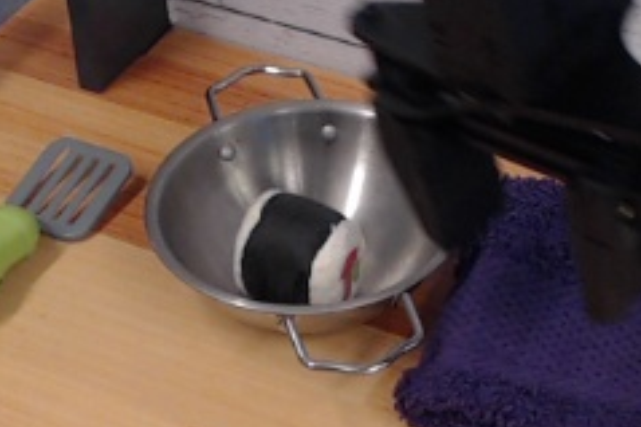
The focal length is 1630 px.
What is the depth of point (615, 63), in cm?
38.5
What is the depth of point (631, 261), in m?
0.398
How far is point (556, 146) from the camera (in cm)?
39.8
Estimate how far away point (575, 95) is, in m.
0.380
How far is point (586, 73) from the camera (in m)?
0.385
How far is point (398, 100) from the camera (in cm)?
42.1
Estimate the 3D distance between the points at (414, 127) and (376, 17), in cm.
3.0
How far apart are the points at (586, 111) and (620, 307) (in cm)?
5.9
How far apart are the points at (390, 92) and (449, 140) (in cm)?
2.7
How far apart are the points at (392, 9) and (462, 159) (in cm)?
4.7
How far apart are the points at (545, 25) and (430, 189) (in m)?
0.073
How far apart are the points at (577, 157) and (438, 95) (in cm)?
4.7
